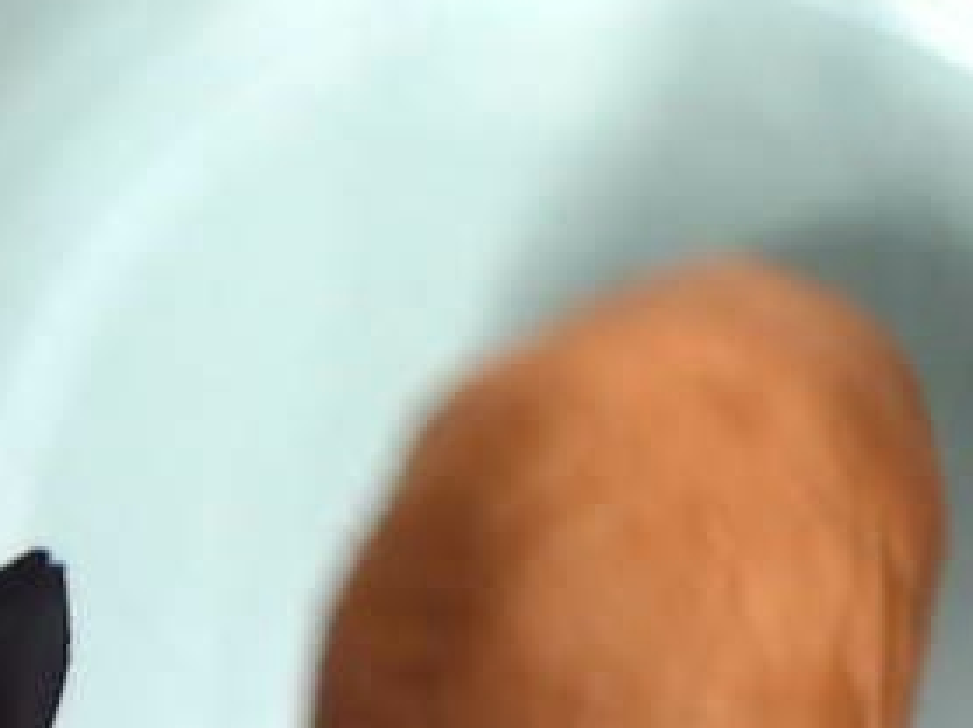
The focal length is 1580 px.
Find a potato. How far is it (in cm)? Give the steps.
Location: (628, 684)
Opposite edges: (324, 638), (911, 707)
Size in the image = √((911 − 324)² + (707 − 638)²) = 591 px
True size ≈ 4.4 cm
Depth = focal length × true size / size in the image = 1580 × 4.4 / 591 = 11.8 cm
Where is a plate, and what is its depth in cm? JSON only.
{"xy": [124, 229], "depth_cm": 18.0}
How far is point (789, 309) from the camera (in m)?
0.13
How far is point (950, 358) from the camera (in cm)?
16.4
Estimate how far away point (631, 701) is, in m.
0.11
